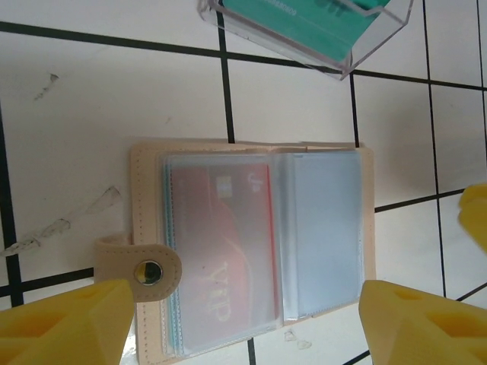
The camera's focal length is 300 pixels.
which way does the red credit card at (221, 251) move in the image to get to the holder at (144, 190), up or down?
Up.
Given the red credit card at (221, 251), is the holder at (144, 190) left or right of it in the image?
Left.
